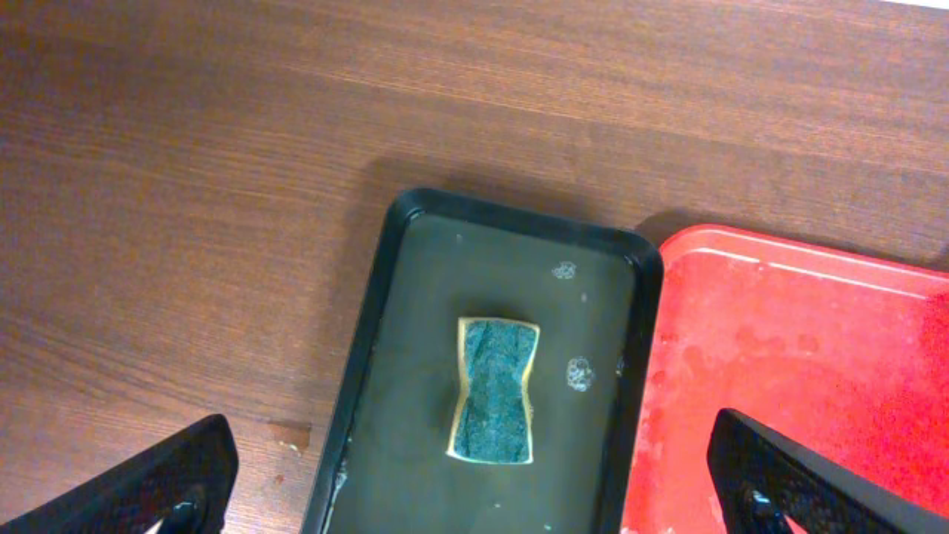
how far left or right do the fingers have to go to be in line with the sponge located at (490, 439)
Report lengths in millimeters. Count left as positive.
-10
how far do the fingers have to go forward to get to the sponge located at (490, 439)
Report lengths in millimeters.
156
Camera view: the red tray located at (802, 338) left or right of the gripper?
right
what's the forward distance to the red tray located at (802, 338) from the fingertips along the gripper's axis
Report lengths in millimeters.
217
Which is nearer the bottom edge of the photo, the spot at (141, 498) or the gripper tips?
the spot at (141, 498)
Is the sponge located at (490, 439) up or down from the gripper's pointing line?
down
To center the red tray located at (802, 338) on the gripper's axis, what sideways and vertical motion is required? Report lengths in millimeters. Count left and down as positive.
-237, 126
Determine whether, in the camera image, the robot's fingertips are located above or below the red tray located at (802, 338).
below
